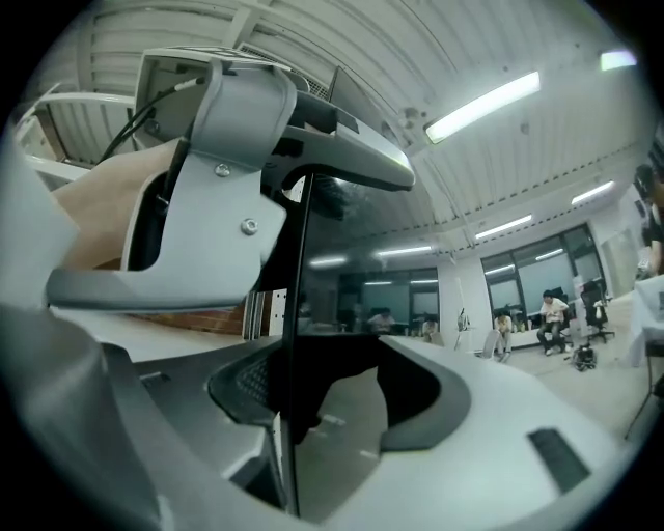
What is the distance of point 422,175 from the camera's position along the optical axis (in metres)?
1.793

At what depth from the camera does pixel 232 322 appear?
2.735 feet

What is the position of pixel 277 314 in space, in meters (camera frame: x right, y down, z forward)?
(-0.169, 0.152, 0.424)

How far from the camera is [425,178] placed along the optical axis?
183.9cm

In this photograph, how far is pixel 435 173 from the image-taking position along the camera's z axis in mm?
1727

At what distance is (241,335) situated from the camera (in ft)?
2.709

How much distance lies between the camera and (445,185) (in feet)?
6.154

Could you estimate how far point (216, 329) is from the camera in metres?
0.761

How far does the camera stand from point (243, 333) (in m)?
0.789

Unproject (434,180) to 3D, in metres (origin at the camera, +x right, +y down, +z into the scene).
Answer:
(1.386, -1.151, 1.845)

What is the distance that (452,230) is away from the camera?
103.39 inches
